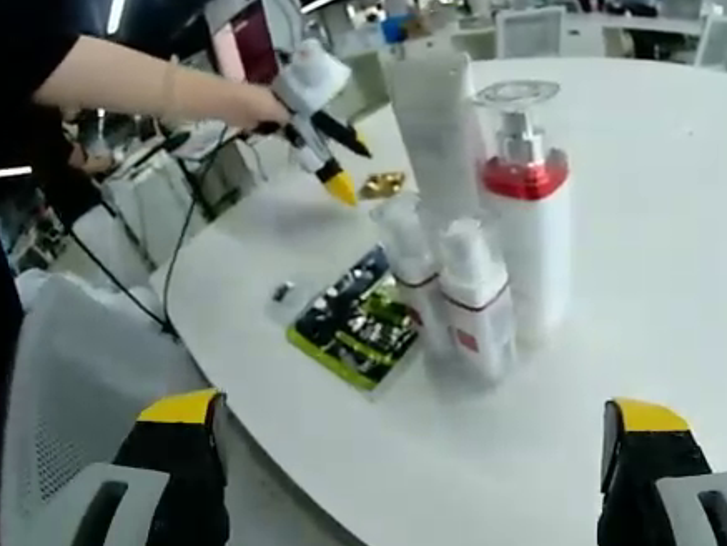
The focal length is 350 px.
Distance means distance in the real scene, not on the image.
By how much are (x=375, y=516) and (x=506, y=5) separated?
5.07m

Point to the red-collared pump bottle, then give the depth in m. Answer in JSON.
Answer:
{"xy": [528, 242], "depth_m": 0.157}

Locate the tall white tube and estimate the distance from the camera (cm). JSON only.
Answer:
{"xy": [440, 140], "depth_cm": 16.6}

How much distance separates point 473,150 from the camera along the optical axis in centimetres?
15.7

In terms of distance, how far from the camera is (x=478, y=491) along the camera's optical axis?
160 mm

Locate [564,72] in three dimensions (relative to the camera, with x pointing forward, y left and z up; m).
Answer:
(0.671, -0.502, 0.500)

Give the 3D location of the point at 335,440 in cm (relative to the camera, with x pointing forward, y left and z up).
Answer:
(21.8, 2.1, -11.3)

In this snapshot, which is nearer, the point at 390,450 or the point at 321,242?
the point at 390,450

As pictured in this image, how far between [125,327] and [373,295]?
27.2cm

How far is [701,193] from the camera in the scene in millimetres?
235

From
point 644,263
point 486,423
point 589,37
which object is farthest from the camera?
point 589,37

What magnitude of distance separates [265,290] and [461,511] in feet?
0.98

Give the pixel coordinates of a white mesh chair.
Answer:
(74,373)

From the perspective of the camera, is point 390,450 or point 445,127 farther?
point 390,450

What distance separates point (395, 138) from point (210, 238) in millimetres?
379

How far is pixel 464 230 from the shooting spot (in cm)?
14.6

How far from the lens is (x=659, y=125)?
357 mm

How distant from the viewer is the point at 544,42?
1367mm

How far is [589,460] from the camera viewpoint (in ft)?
0.47

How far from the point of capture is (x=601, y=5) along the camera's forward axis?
210.2 centimetres
